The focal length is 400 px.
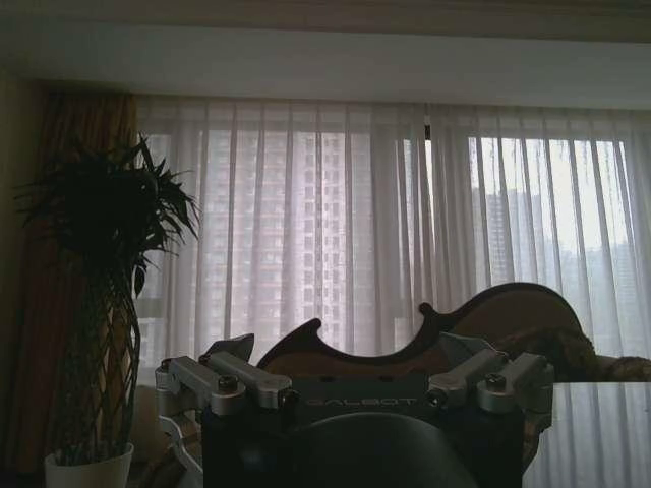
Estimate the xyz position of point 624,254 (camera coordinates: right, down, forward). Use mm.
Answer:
(2007, 50, 2700)

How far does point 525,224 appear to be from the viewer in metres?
2.71

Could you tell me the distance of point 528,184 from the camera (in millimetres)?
2752

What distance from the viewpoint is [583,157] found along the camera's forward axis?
9.188 ft

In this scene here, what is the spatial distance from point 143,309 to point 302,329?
115.3 cm

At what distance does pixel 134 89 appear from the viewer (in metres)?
2.46

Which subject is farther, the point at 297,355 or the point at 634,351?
the point at 634,351

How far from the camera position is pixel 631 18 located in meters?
1.95

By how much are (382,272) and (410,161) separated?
2.581 feet

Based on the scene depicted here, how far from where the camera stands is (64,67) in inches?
86.52

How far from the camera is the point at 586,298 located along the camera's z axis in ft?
8.64

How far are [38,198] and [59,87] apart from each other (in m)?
0.71

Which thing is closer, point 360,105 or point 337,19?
point 337,19

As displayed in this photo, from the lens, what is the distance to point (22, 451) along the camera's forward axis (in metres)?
2.13

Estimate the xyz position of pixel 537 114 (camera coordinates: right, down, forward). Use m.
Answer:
(1.490, -0.947, 2.838)

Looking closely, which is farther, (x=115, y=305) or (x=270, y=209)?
(x=270, y=209)

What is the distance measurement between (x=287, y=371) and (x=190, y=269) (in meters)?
1.05

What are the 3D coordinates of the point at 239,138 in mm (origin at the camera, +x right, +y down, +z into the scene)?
(-585, -720, 2649)

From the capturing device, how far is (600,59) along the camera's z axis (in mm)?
2084

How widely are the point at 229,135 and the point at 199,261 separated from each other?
0.85 m

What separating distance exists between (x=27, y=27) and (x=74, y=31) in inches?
8.00
